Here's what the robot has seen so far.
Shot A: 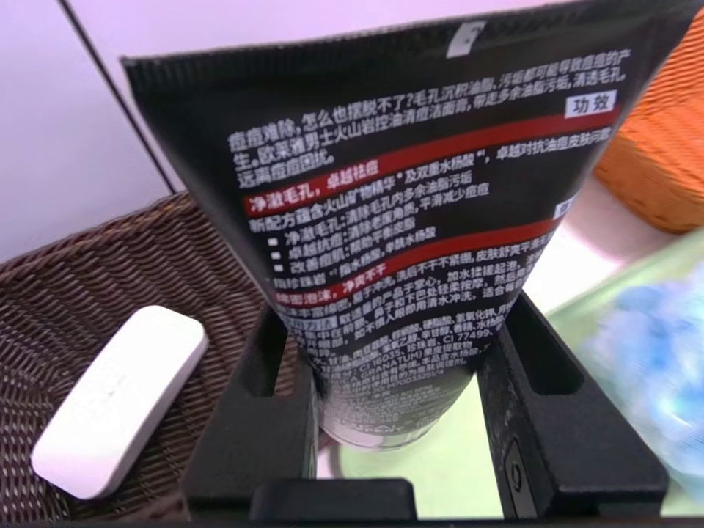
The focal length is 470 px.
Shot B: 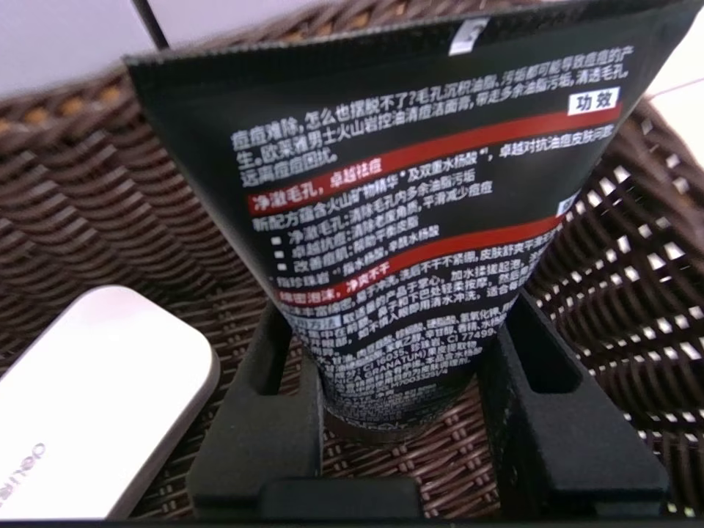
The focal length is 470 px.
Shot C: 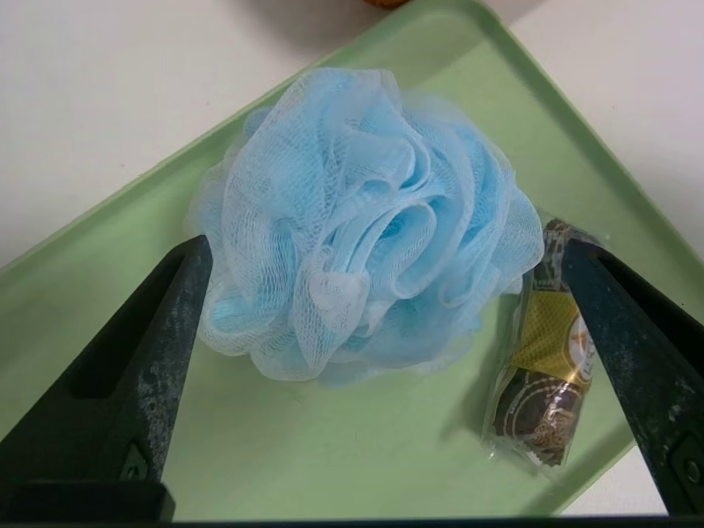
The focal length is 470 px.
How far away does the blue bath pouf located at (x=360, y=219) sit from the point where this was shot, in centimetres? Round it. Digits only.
15
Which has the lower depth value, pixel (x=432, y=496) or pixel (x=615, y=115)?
pixel (x=432, y=496)
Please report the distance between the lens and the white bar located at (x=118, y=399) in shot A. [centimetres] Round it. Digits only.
30
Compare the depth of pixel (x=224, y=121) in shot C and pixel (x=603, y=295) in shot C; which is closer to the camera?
pixel (x=603, y=295) in shot C
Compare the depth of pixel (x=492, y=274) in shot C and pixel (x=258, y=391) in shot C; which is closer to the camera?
pixel (x=492, y=274) in shot C
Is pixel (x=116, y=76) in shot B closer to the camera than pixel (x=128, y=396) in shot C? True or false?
false
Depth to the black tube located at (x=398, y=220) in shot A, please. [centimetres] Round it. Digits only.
8
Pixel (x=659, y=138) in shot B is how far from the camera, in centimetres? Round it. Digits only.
12
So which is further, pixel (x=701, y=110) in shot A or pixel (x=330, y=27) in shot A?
pixel (x=701, y=110) in shot A
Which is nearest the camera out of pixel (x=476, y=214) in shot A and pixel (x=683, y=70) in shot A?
pixel (x=476, y=214) in shot A
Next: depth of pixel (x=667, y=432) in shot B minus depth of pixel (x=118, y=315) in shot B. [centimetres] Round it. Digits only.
-3
